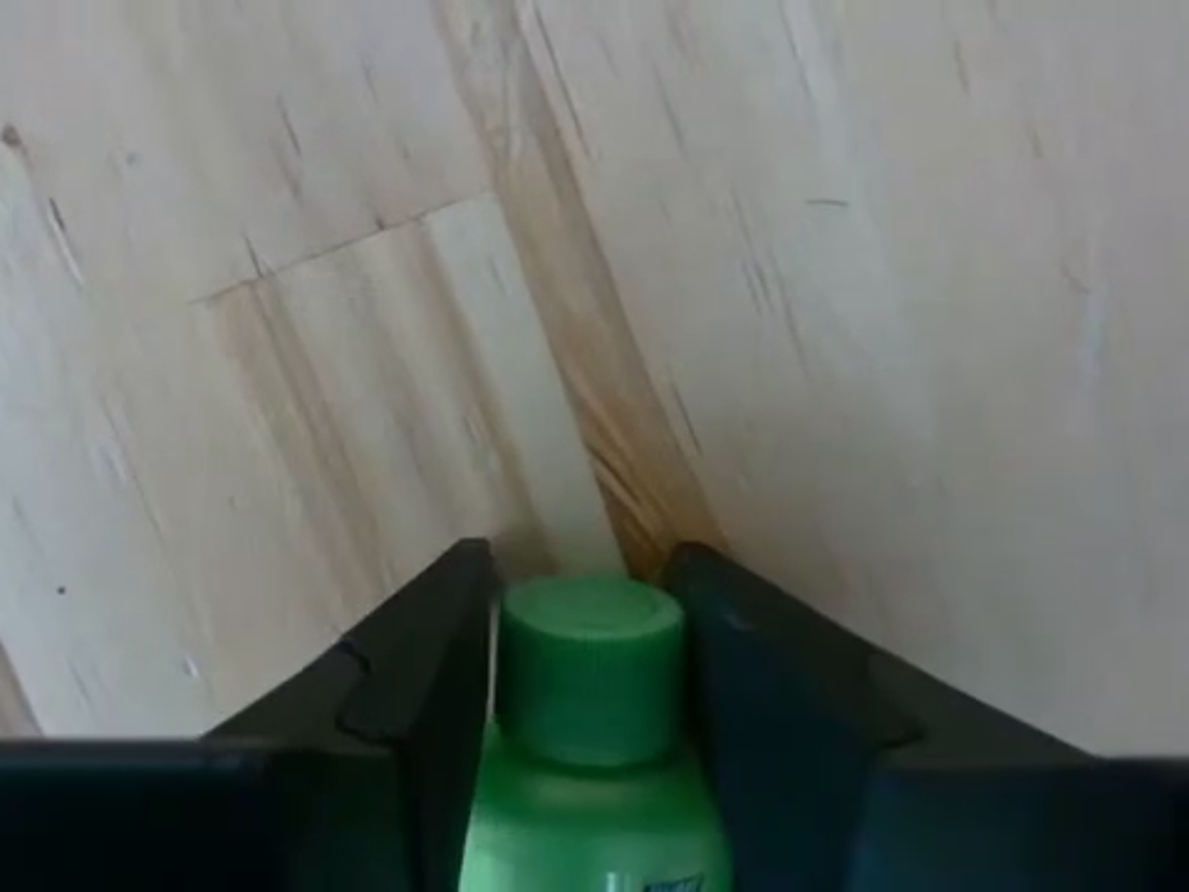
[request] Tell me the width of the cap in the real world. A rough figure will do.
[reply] 0.02 m
